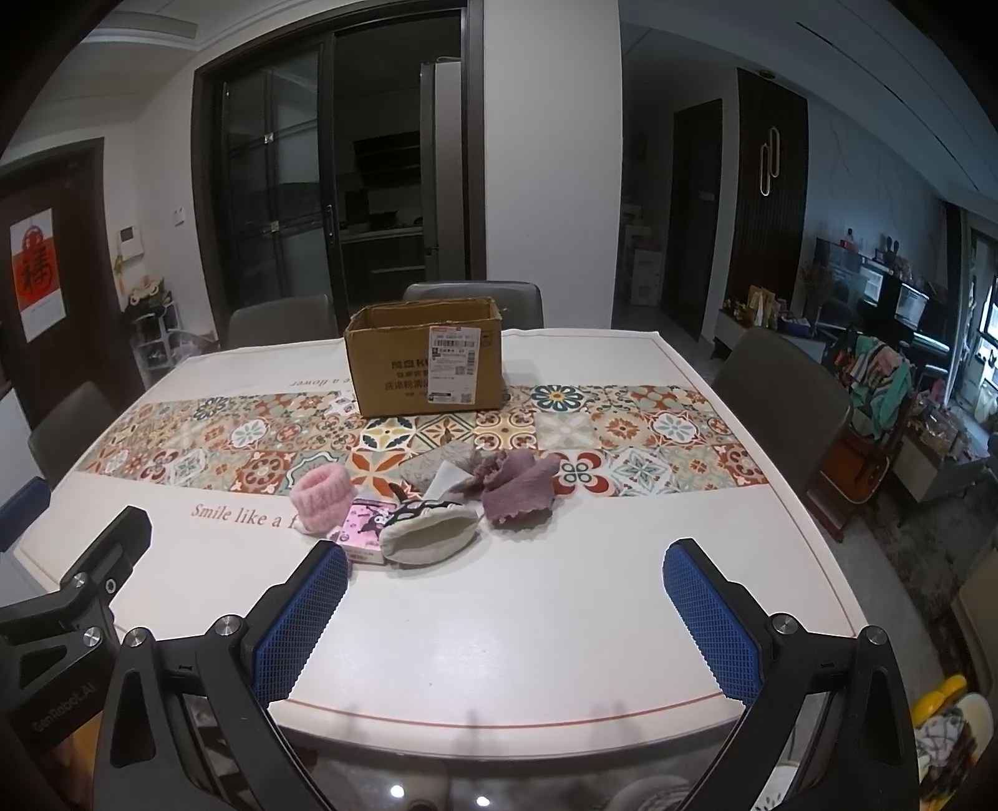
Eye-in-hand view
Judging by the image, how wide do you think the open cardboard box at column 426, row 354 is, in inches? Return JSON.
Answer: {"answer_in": 9.0}
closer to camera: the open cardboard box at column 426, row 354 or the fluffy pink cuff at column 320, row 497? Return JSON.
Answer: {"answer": "fluffy pink cuff"}
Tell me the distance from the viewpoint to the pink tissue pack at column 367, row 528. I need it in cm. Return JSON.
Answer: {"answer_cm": 37.7}
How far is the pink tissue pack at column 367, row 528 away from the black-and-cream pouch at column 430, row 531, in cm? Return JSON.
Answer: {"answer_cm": 7.2}
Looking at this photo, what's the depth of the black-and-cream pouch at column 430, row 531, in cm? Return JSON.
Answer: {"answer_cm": 36.5}
